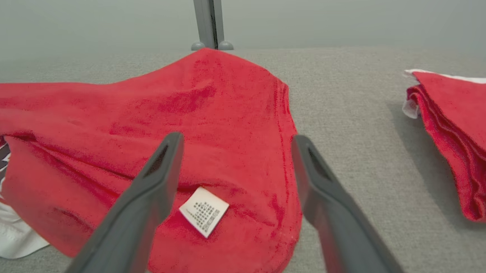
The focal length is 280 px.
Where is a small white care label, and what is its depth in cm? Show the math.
Location: (204, 210)
Endpoints: (190, 196), (218, 222)
Size in the image = √((218 - 190)² + (222 - 196)²) = 38 px
True size ≈ 2.5 cm
Distance = focal length · true size / size in the image = 280 · 2.5 / 38 = 18.4 cm
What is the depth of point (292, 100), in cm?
29.5
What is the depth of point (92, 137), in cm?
18.9
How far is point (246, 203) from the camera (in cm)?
19.1
